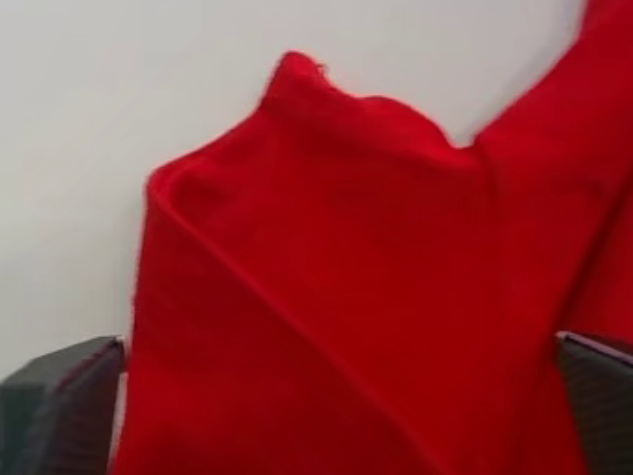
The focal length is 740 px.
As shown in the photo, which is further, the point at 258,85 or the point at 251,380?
the point at 258,85

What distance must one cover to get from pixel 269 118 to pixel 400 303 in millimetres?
44

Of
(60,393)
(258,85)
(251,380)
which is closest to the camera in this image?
(60,393)

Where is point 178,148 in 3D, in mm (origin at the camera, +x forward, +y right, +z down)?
(159, -30, -19)

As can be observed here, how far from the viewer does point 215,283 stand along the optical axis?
12.3cm

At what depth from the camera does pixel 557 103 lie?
5.23 inches

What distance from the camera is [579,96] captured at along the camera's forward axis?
0.438 ft

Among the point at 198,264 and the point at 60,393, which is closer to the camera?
the point at 60,393

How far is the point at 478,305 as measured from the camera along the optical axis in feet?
0.39

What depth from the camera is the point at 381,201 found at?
0.425 ft

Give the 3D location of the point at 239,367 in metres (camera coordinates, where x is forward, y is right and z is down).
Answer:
(0.115, -0.012, 0.021)

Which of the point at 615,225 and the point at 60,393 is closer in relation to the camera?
the point at 60,393

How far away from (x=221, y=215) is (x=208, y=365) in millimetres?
29

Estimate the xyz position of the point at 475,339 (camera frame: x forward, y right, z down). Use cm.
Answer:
(11.5, 2.4, 1.6)

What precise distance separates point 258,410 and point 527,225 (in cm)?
5.3

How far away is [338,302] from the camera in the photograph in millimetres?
122

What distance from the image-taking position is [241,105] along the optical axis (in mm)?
163

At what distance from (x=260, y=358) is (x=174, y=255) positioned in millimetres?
25

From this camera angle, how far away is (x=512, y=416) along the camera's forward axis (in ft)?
0.35

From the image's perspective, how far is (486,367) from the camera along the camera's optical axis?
0.11 metres

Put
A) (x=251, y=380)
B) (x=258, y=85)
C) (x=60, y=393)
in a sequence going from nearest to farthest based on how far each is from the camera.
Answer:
1. (x=60, y=393)
2. (x=251, y=380)
3. (x=258, y=85)

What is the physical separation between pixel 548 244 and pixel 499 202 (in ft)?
0.03
